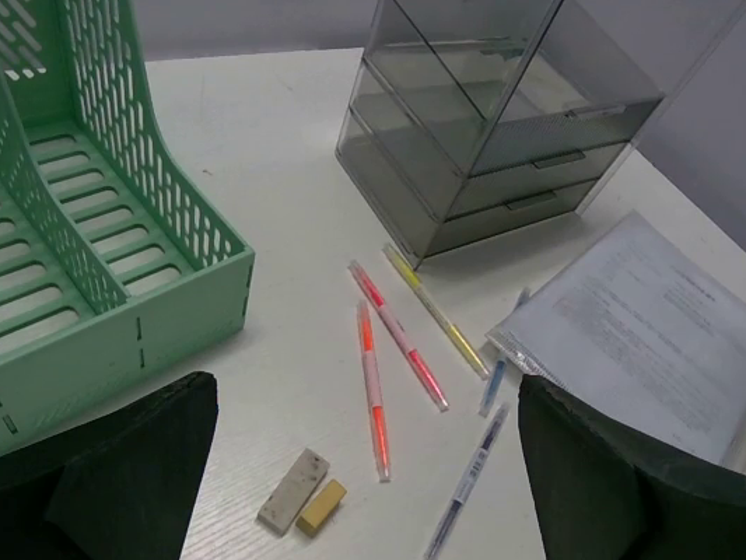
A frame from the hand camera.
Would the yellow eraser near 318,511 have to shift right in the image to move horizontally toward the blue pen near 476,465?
Yes.
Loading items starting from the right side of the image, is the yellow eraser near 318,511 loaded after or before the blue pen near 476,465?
After.
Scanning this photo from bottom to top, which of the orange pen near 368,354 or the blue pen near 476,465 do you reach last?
The orange pen.
